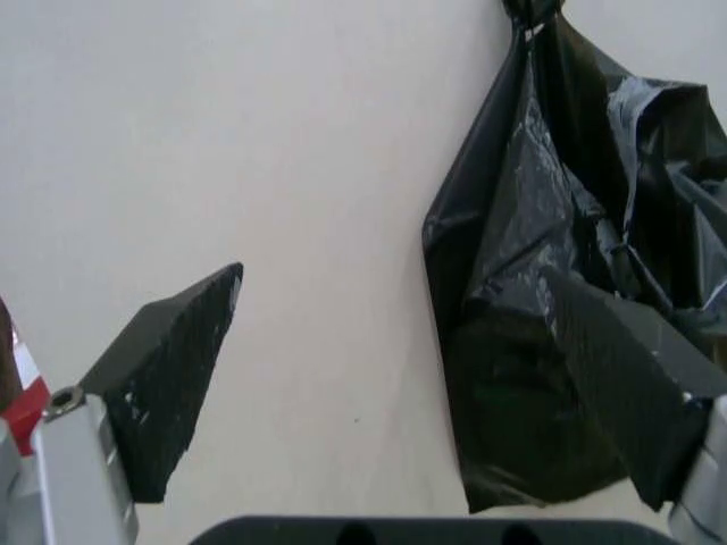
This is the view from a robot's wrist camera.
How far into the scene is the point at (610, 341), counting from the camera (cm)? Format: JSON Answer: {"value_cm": 9.2}
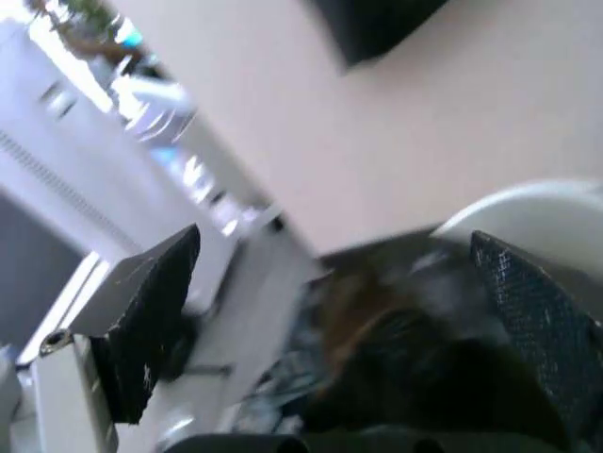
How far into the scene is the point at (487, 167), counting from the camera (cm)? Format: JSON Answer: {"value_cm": 54.3}
